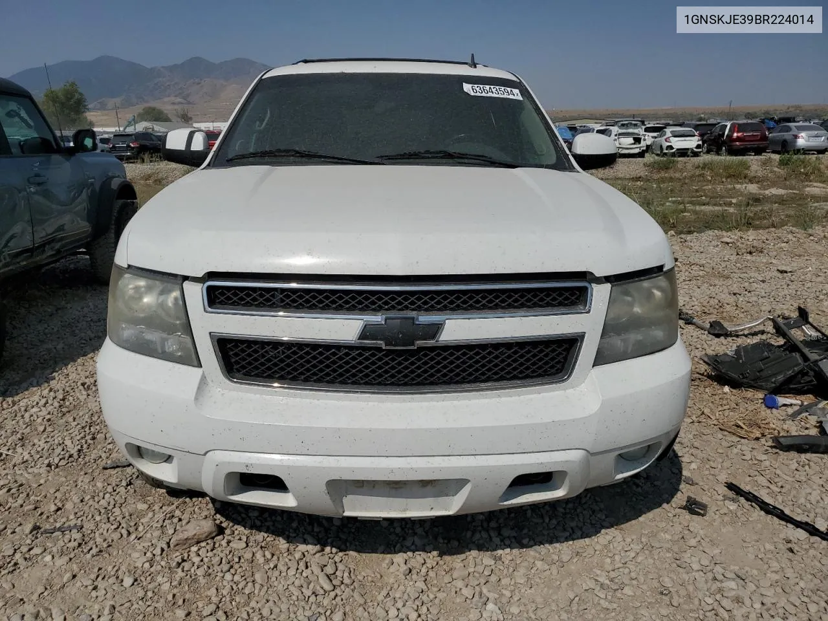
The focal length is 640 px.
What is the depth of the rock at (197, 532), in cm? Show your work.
Edges: (169, 543), (217, 525)
True size ≈ 19.6 cm
Apparent size = √((217 - 169)² + (543 - 525)²) = 51 px
Depth = focal length × true size / apparent size = 640 × 19.6 / 51 = 246.0 cm
